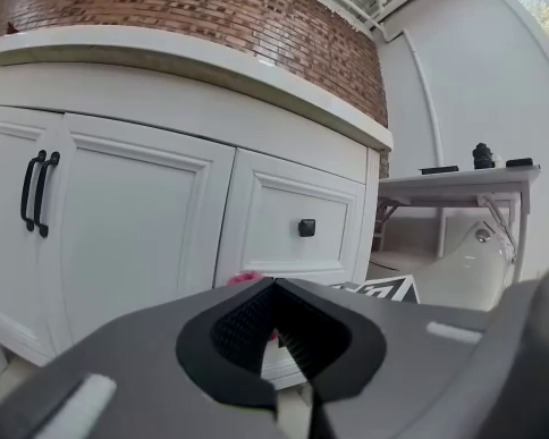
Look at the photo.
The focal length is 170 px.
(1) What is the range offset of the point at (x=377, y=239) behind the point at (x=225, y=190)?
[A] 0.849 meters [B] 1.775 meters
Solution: [A]
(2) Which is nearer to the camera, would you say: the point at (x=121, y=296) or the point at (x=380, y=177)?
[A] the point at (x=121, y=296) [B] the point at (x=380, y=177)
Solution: [A]
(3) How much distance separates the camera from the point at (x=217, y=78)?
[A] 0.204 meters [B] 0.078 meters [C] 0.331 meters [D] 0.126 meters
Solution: [A]
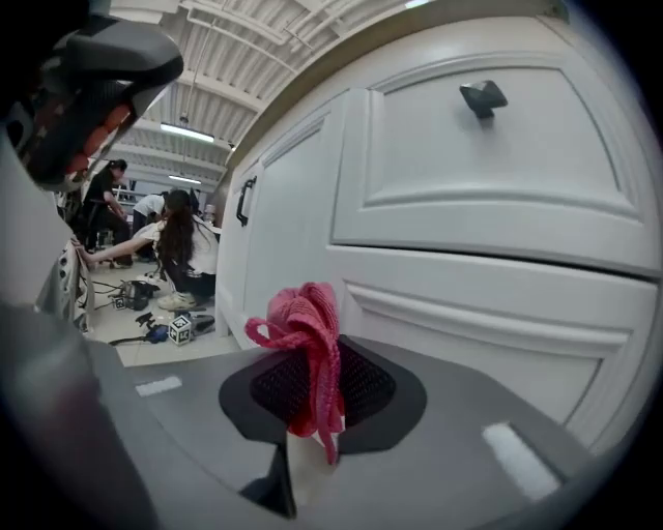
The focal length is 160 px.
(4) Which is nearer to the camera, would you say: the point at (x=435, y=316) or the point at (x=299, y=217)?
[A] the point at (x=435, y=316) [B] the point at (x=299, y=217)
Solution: [A]
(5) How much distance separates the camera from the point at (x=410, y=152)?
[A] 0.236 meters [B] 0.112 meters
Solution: [B]
